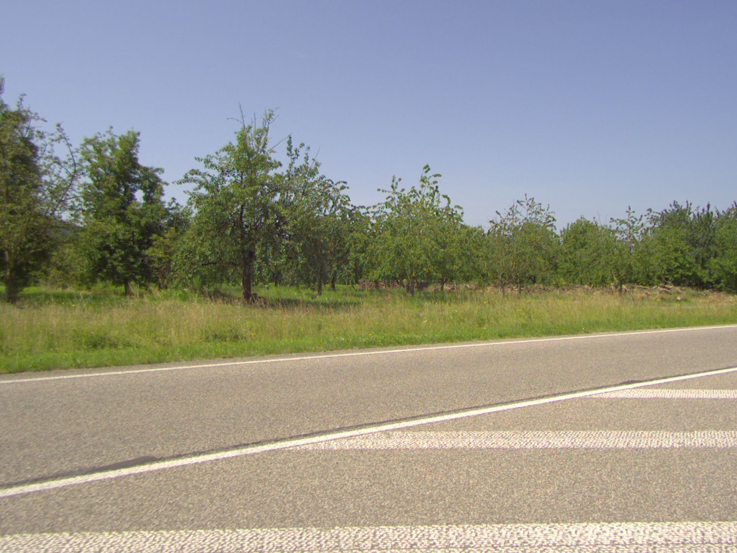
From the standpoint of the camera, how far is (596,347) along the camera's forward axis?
10.5m

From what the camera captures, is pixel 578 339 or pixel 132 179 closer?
pixel 578 339

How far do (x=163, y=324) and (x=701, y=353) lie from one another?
11281mm

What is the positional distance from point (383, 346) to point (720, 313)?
52.6 ft

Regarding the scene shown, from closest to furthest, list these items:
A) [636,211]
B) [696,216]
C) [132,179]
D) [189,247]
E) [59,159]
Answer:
[59,159], [189,247], [132,179], [636,211], [696,216]

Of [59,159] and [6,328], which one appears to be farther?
[59,159]

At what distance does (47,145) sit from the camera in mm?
14845

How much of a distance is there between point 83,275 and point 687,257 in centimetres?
4618

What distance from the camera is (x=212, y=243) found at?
2051cm

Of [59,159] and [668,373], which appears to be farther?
[59,159]

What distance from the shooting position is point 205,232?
16570mm

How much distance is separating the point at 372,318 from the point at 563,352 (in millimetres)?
5245

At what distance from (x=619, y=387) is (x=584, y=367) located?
58.6 inches

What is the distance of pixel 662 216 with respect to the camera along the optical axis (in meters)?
53.7

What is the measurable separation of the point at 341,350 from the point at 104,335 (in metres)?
4.75

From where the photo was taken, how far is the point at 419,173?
24.3 meters

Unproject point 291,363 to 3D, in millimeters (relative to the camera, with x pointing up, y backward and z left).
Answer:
(-1350, -7992, 1253)

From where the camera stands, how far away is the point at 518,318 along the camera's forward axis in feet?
50.9

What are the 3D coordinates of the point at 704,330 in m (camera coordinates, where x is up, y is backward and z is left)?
(-1.46, -14.42, -9.48)

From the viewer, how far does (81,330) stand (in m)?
9.45

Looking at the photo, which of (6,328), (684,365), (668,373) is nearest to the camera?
(668,373)

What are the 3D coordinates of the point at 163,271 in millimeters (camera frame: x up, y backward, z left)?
(193, -22809, 9624)

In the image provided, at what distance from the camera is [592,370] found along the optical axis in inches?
319
